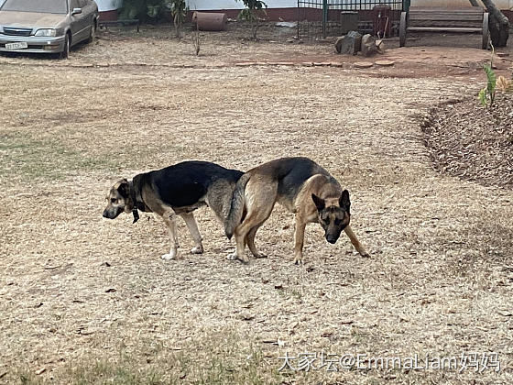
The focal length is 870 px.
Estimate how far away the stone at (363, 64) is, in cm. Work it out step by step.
Edges: (353, 65), (373, 65)
Actual size ≈ 40.4 cm
Size in pixels = 373 - 353 = 20 px
Distance from the camera = focal length · actual size / size in pixels = 870 · 40.4 / 20 = 1757.4 cm
